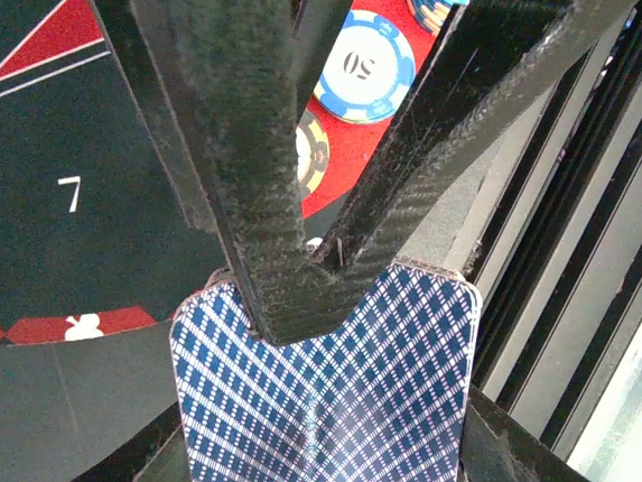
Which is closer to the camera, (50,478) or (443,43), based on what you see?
(443,43)

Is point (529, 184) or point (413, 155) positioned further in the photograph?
point (529, 184)

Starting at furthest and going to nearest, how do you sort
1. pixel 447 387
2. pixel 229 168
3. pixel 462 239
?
1. pixel 462 239
2. pixel 447 387
3. pixel 229 168

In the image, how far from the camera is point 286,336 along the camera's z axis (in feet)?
0.243

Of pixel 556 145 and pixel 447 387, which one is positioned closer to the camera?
pixel 447 387

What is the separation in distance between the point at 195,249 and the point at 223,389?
0.358ft

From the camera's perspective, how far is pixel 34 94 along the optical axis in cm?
16.7

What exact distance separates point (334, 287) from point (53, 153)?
14.9 cm

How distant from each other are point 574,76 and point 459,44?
0.549 feet

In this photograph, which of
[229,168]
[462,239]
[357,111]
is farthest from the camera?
[462,239]

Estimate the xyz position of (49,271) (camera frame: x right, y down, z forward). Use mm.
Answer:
(-106, 12, 174)

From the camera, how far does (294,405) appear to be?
0.082 m

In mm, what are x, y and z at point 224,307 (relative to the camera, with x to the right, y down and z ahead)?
(-16, 11, 73)

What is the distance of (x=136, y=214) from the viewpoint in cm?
17.5

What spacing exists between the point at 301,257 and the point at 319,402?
1.37 inches

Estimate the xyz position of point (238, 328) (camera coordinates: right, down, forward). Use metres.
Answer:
(-0.014, 0.015, 0.075)

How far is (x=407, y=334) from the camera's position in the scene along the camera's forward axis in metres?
0.079

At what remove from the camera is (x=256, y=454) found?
83mm

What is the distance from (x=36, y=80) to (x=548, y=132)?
0.686ft

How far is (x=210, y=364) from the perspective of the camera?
7.5 centimetres

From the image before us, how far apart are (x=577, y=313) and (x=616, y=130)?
3.33 inches

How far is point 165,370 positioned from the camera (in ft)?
0.602

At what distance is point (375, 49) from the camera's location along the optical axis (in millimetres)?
165
